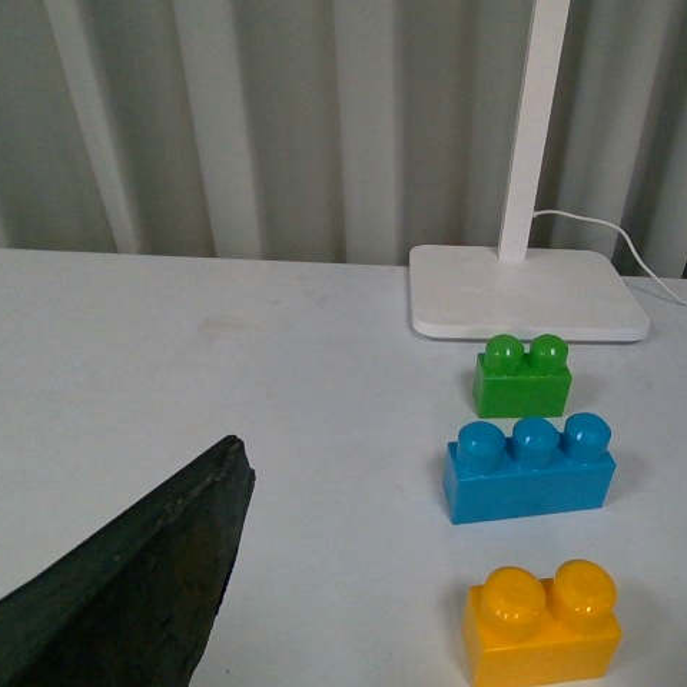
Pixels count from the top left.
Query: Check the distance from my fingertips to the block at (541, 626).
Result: Around 17.4 centimetres, I'd say.
